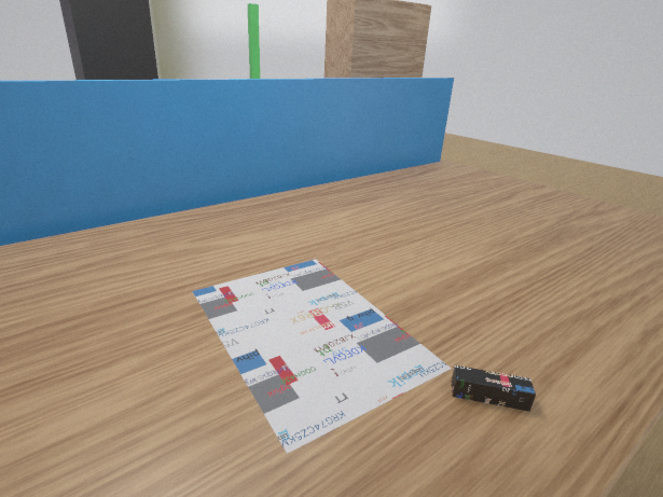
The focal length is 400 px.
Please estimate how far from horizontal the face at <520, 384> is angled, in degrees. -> Approx. 0 degrees.
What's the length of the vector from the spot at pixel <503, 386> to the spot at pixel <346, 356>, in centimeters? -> Approx. 17 centimeters.
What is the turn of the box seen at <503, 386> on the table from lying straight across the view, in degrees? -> Approx. 11 degrees.
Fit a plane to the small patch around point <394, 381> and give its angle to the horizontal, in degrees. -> Approx. 0 degrees.
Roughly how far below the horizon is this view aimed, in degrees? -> Approx. 26 degrees.
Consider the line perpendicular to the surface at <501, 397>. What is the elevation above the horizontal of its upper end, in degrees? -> Approx. 0 degrees.
